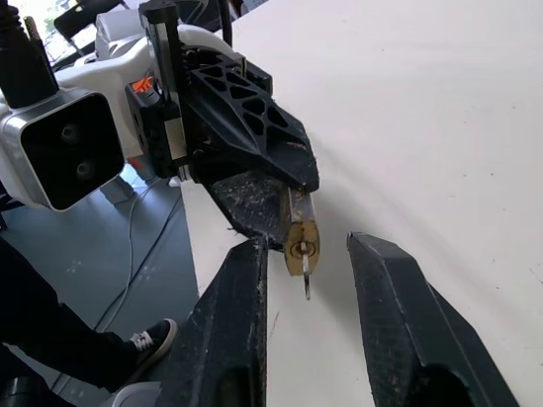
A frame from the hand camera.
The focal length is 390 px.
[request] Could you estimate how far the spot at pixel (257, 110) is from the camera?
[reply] About 5.7 inches.
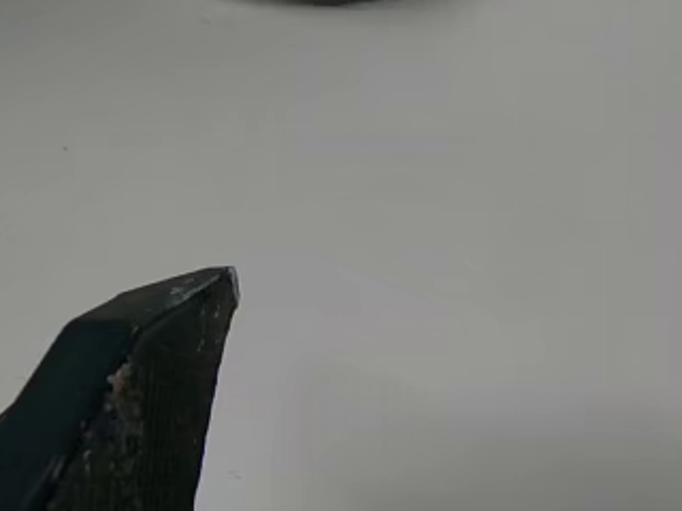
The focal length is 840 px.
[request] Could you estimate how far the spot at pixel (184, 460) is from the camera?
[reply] About 3.5 inches.
